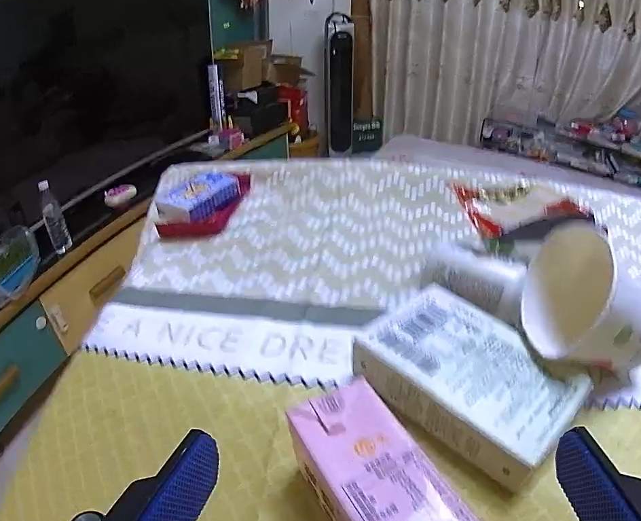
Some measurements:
What's the front-to-back distance from point (x=108, y=182) to point (x=478, y=119), relative to the camera, in centimeters? A rough figure will do. Tell me briefly.
How much farther point (x=478, y=119) is than point (x=108, y=182) from the camera: 110 centimeters.
Depth reading at point (x=125, y=104), in centimeters? A rough figure will do. Tell me briefly.
The distance between the lens and point (x=125, y=104) is 149 centimeters.
How far away from the viewer does point (x=389, y=512) sit, in centimeters? A rough figure will do. Tell me briefly.
The range from the camera to point (x=389, y=512) is 12 centimeters.
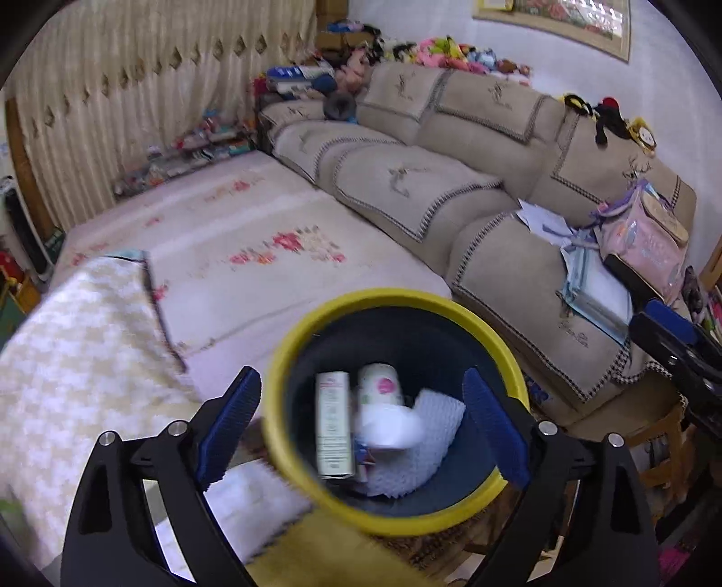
What's the front-to-back distance from point (x=206, y=436) to point (x=290, y=150), relative to the camera, in centimeters? A rough figure will do. Tell me briefly.
How much farther point (x=290, y=150) is than point (x=206, y=436) from the camera: 143 centimeters.
Depth reading at point (x=227, y=253), in centimeters? A rough figure will do. Tell me briefly.
The distance between the lens and point (x=227, y=253) is 105 centimeters.
How far away from the viewer does point (x=458, y=501) sit, in centimeters? A rough figure will do. Tell me briefly.
The range from the camera to point (x=458, y=501) is 18 centimeters.
